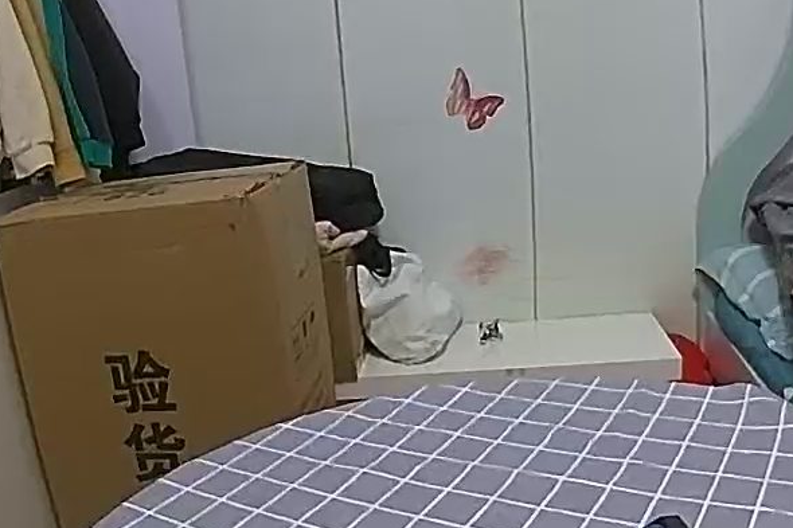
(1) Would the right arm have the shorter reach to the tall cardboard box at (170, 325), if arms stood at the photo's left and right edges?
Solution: No.
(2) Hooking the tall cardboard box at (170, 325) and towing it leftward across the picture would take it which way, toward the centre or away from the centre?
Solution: Away from the centre.
